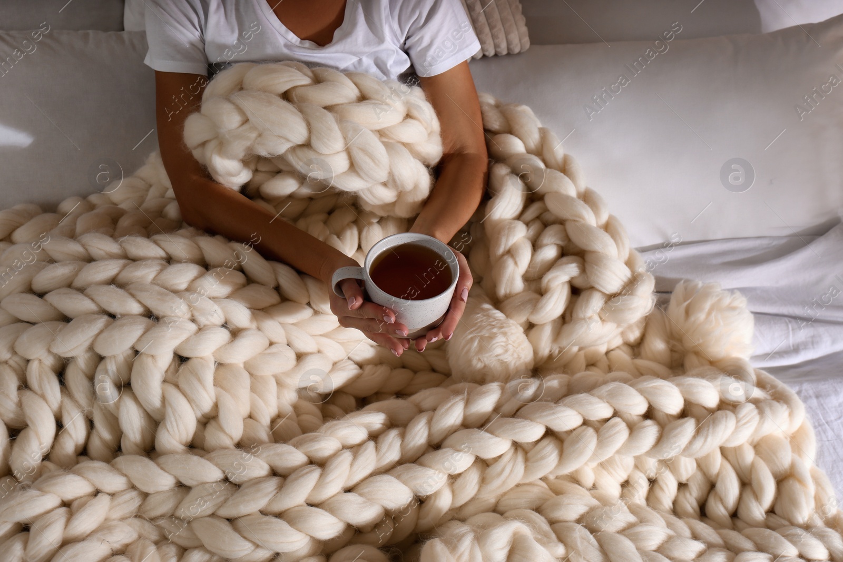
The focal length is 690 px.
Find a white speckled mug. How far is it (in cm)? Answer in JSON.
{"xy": [404, 307], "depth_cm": 66.2}
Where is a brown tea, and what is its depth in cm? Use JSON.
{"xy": [411, 271], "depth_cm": 72.6}
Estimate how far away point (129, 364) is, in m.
0.702
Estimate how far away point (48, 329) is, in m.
0.703
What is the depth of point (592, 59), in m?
0.985
